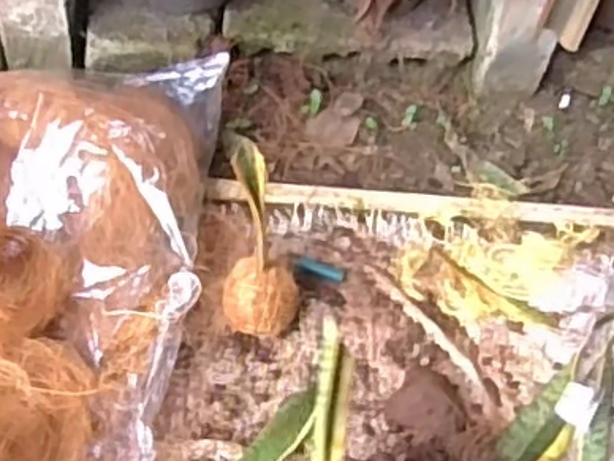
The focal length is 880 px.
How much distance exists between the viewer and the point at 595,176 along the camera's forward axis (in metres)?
1.045

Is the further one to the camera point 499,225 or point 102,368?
point 499,225

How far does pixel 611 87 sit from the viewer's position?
1086 mm

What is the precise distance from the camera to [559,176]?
3.413ft

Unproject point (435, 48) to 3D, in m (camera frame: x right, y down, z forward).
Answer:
(0.149, -0.212, 1.073)

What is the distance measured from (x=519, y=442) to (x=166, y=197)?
1.346ft

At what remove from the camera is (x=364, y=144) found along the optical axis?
40.83 inches

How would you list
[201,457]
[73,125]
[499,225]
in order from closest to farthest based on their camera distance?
[201,457]
[73,125]
[499,225]

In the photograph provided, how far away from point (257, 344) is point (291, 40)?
0.377 metres

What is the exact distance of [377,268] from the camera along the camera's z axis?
941 mm

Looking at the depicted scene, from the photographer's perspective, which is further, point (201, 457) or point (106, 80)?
point (106, 80)

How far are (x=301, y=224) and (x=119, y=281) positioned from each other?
23.0 centimetres

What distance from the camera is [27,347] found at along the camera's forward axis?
0.763m

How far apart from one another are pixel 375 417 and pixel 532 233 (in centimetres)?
27.8

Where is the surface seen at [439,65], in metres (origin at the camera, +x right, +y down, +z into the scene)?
(0.154, -0.194, 1.081)

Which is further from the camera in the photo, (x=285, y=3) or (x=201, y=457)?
(x=285, y=3)

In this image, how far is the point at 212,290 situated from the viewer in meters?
0.874

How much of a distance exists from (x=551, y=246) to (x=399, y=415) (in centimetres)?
26.2

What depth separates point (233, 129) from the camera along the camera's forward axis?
1.017m

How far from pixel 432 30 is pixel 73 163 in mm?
466

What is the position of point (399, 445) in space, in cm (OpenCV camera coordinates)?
(8.4, 19.7, 80.8)

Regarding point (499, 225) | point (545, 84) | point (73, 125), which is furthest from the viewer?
point (545, 84)

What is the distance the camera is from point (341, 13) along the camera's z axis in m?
1.084
